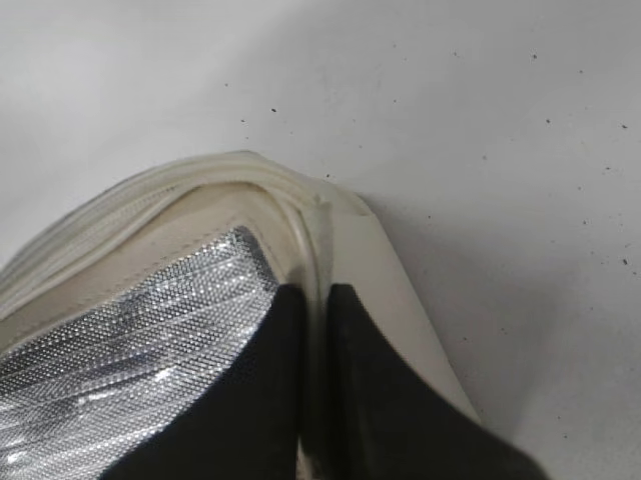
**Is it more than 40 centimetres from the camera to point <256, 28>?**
no

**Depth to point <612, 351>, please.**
22.1 centimetres or so.

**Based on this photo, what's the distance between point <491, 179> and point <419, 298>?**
~6.7 centimetres

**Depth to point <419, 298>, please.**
Depth: 24.5 centimetres.

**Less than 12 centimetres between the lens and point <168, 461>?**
yes

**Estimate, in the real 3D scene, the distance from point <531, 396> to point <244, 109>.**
It comes to 20.2 centimetres.

